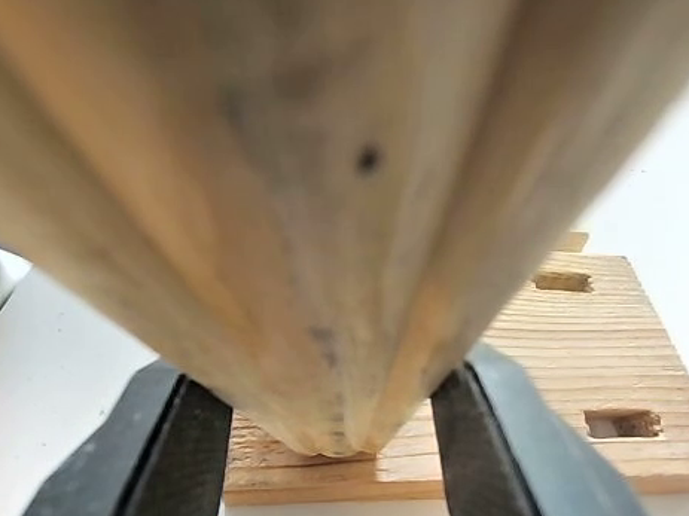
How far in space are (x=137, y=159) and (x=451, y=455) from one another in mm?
63

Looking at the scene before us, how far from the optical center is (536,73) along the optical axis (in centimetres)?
4.1

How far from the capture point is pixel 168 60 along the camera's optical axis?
0.038 metres

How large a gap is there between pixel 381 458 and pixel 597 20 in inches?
5.16

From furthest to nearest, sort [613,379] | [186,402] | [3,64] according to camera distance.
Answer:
1. [613,379]
2. [186,402]
3. [3,64]

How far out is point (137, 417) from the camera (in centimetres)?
6.4

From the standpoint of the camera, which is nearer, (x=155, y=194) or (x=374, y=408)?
(x=155, y=194)

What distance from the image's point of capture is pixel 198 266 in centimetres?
5.3

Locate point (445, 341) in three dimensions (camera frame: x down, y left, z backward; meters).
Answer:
(0.012, -0.015, -0.065)

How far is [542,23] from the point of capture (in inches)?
1.53

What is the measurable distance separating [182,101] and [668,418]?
0.219 meters

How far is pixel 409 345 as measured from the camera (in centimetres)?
6.4

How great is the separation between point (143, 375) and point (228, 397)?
1.4cm

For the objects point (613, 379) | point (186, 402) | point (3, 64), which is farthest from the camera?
point (613, 379)

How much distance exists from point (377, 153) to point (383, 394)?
0.045m

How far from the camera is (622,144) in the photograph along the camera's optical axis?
47mm

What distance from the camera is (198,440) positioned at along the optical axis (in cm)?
7.0

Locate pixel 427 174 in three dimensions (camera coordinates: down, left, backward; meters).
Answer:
(-0.008, -0.008, -0.047)

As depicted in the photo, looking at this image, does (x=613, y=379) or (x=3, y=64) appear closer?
(x=3, y=64)

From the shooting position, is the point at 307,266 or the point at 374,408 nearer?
the point at 307,266

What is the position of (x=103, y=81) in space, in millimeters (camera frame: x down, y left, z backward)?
(-14, 20, -40)

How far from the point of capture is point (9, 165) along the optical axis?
44mm
